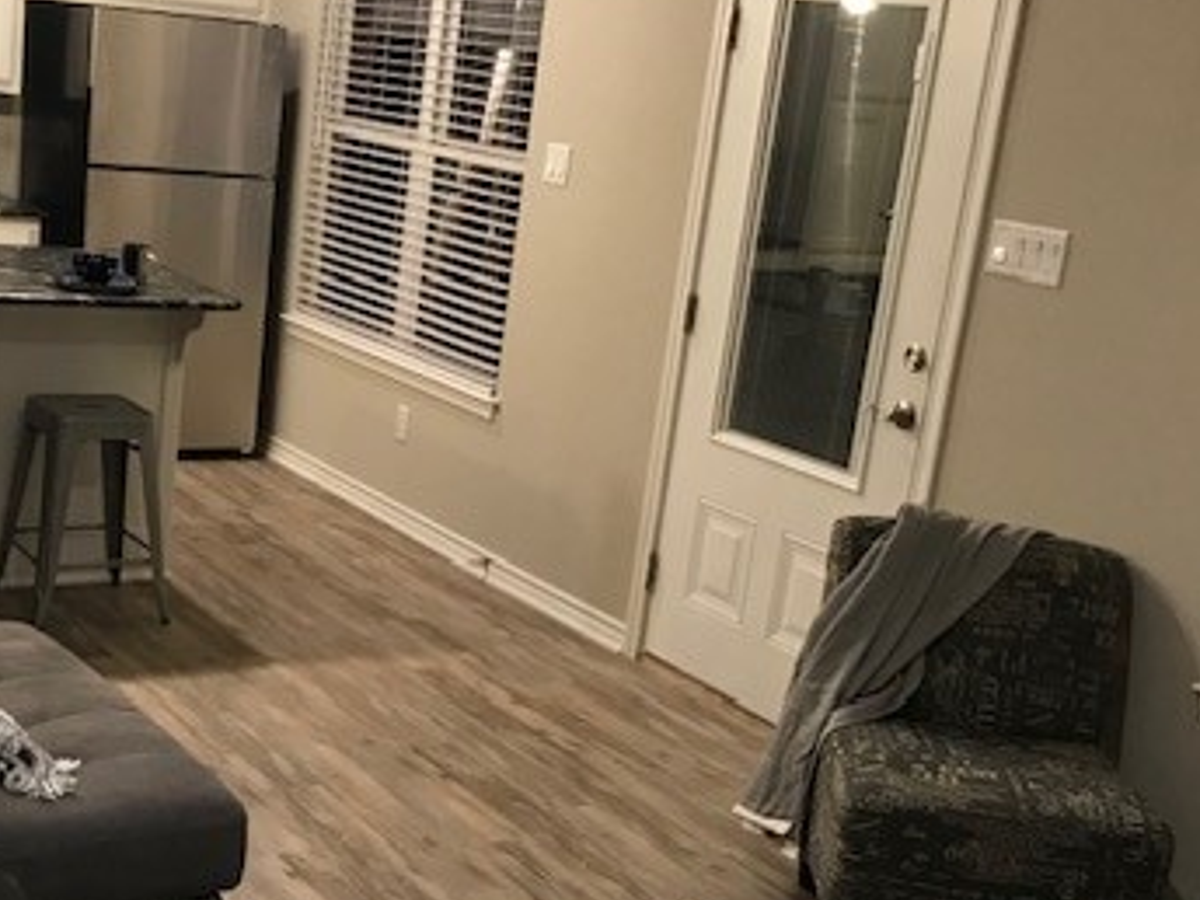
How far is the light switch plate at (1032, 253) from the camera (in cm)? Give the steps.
Opposite edges: (986, 243), (1067, 261)
Physical size ~ 18.1 cm
Size in pixels = sqrt((1067 - 986)**2 + (261 - 243)**2) = 83 px
Focal length ~ 1850 px
Distance = focal length * physical size / size in pixels = 1850 * 18.1 / 83 = 403.4 cm
